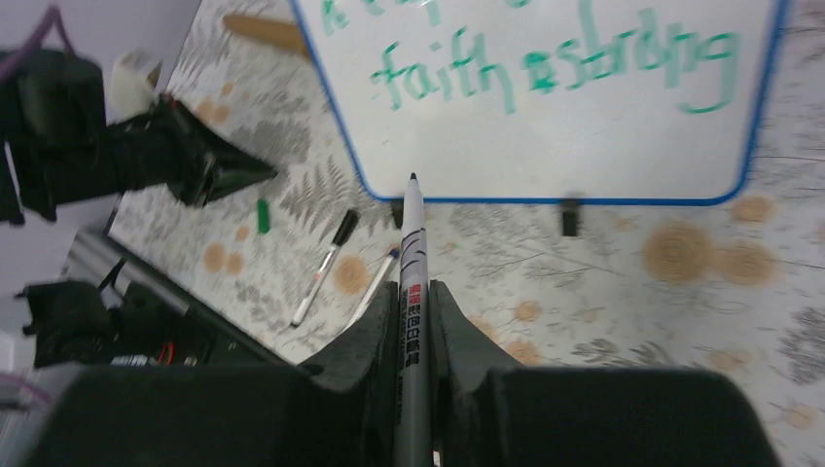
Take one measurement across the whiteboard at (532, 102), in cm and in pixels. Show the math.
Physical size ≈ 29.6 cm
Opposite edges: (331, 102), (763, 102)
Size in pixels = 763 − 331 = 432 px
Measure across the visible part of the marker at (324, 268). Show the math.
Physical size ≈ 13.8 cm
Opposite edges: (296, 326), (354, 211)
Size in pixels = √((354 − 296)² + (326 − 211)²) = 129 px
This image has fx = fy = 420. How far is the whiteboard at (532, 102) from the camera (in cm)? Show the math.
Depth = focal length × physical size ÷ size in pixels = 420 × 29.6 ÷ 432 = 28.8 cm
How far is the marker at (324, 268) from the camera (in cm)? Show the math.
Depth = focal length × physical size ÷ size in pixels = 420 × 13.8 ÷ 129 = 44.9 cm
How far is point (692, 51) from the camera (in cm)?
23.5
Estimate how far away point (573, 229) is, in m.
0.32
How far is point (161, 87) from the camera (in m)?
0.67
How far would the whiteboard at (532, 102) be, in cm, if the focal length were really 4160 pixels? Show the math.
Depth = focal length × physical size ÷ size in pixels = 4160 × 29.6 ÷ 432 = 285.0 cm
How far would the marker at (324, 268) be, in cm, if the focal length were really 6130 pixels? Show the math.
Depth = focal length × physical size ÷ size in pixels = 6130 × 13.8 ÷ 129 = 655.8 cm
